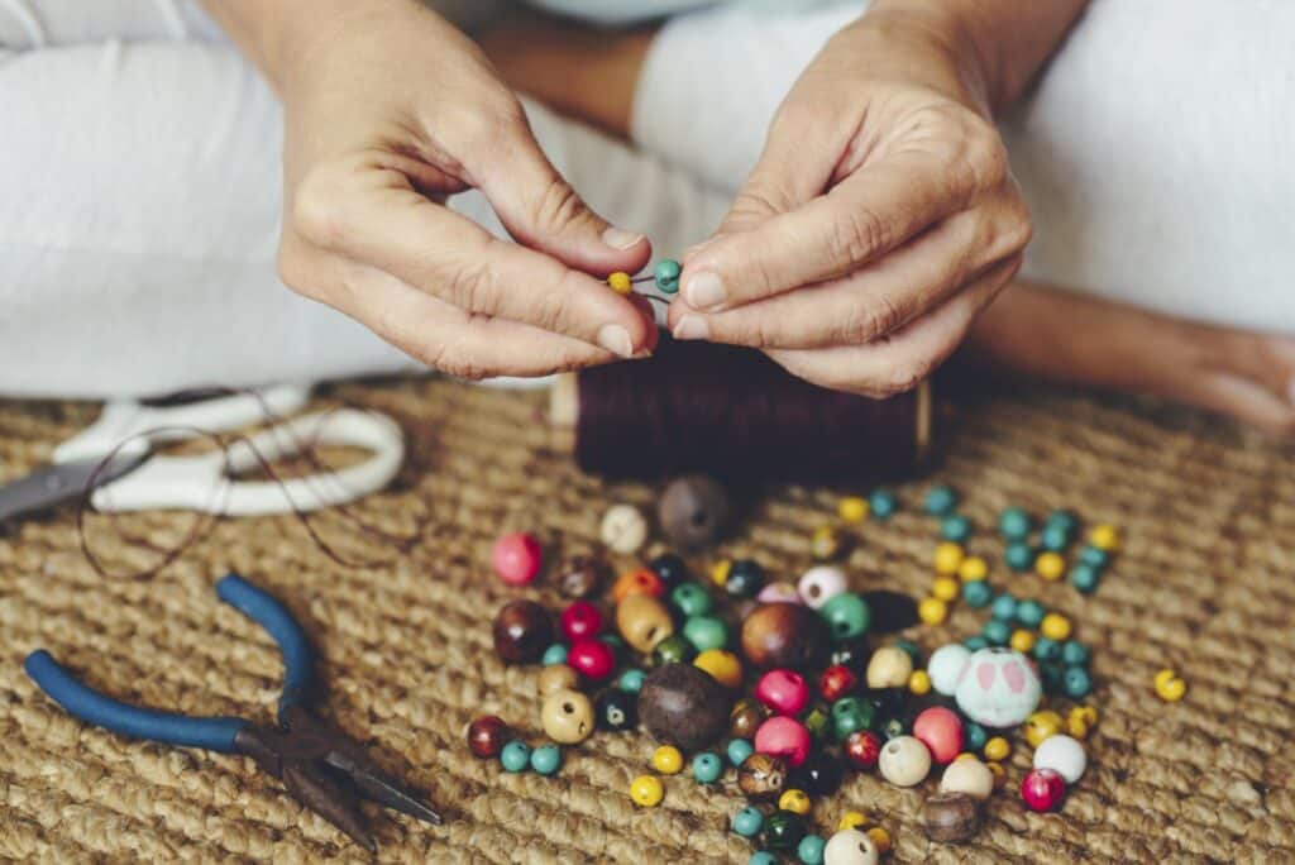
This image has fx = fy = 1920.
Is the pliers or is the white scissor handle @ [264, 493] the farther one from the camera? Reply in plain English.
That's the white scissor handle.
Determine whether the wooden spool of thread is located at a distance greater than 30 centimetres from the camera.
Yes.
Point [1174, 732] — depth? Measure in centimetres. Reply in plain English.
49.5 centimetres, roughly.
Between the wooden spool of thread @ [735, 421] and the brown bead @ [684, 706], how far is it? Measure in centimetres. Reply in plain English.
About 10.3 centimetres.
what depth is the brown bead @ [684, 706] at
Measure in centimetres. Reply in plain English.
Depth: 47.9 centimetres.
